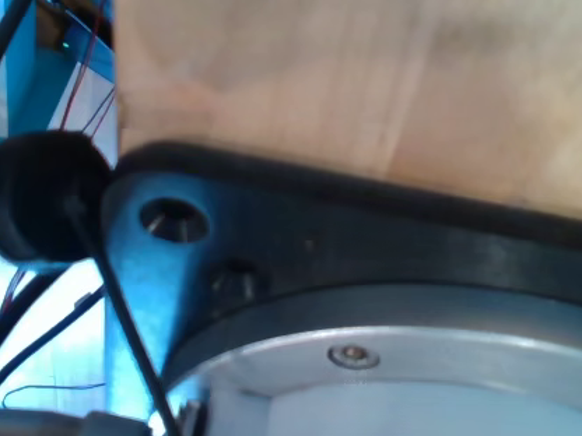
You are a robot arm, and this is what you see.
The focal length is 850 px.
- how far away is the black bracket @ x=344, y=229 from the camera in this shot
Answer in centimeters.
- The depth is 14 cm.
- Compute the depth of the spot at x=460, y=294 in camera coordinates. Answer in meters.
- That's 0.14 m.
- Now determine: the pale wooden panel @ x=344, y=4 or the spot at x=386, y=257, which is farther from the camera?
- The spot at x=386, y=257 is further.
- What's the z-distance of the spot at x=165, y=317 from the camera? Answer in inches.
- I'd estimate 6 in.
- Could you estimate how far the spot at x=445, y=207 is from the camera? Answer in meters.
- 0.14 m or so.
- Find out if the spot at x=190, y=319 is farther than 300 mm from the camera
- no
